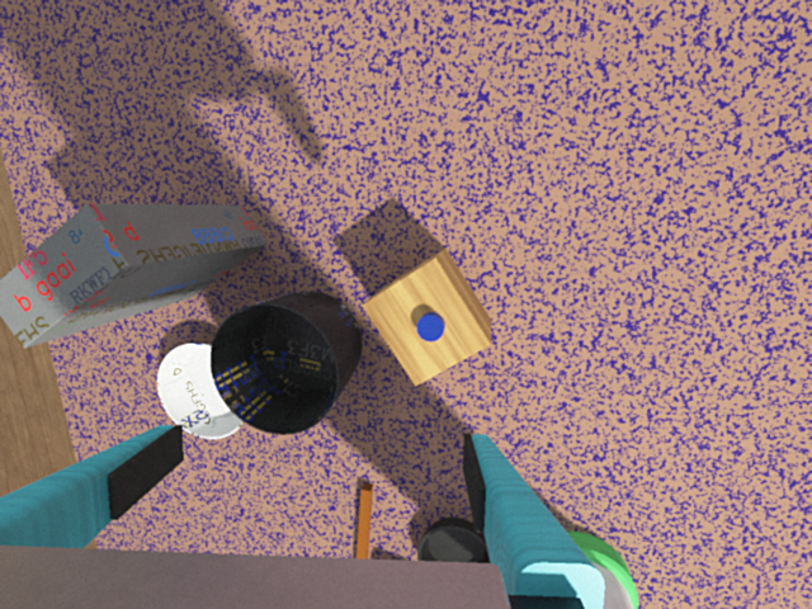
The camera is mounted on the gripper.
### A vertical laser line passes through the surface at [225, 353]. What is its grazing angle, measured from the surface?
3°

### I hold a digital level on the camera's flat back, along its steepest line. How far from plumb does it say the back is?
74°

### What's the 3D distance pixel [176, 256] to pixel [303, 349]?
5.2in

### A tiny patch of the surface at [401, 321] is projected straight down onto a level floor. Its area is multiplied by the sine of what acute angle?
90°

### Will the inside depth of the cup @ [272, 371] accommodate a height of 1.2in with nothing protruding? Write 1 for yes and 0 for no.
1

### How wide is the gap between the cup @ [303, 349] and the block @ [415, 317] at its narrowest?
1.2in

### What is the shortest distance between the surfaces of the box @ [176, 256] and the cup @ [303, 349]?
1.5in

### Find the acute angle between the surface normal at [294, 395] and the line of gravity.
86°

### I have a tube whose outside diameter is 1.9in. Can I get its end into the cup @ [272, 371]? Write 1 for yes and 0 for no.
1

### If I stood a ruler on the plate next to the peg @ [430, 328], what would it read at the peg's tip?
0.3in

